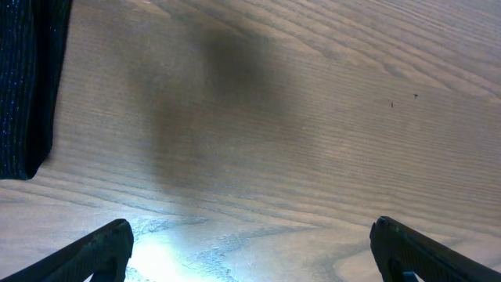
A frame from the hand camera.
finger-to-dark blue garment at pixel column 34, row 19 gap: 23 centimeters
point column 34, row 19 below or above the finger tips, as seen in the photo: above
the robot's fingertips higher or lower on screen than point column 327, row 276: higher
